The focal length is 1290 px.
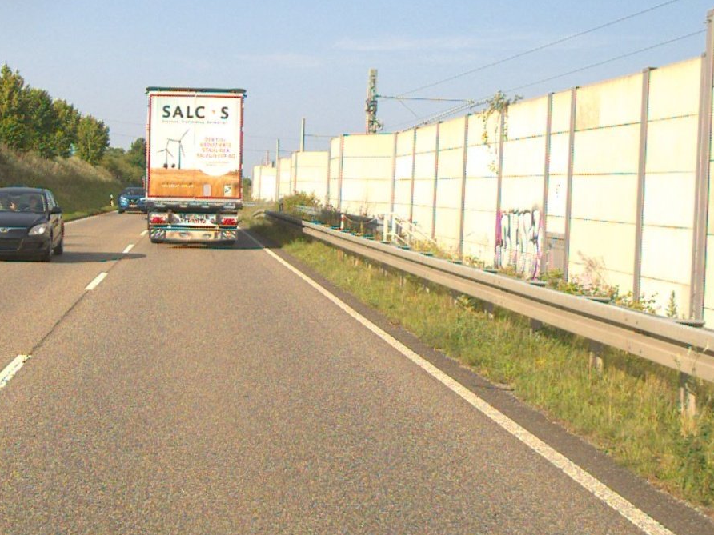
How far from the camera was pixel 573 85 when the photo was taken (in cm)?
3194

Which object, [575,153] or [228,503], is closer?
[228,503]

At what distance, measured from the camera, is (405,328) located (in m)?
14.8

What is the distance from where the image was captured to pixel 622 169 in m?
28.6

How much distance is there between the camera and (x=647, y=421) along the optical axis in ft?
28.6

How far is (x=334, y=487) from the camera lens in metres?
6.77

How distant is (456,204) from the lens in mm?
45287

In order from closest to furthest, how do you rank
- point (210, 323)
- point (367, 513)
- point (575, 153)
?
1. point (367, 513)
2. point (210, 323)
3. point (575, 153)

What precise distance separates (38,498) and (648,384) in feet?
17.1

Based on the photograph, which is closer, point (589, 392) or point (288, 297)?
point (589, 392)

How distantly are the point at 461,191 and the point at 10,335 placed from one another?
32.6 metres

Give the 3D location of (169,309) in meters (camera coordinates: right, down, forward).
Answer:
(-2.37, 0.52, 16.30)

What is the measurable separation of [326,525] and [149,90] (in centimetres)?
2760

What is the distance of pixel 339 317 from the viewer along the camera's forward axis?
1587cm

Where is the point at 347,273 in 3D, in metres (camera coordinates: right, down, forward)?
(-0.17, 0.11, 22.53)

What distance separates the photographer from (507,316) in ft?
46.5

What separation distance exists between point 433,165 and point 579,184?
18549 mm

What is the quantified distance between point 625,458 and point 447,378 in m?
3.15

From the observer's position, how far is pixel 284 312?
646 inches

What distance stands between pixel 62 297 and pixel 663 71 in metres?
14.1

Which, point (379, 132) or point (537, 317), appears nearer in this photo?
point (537, 317)

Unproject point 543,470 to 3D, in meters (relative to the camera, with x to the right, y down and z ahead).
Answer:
(1.01, 1.06, 7.37)

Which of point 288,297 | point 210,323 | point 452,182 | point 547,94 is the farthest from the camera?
point 452,182
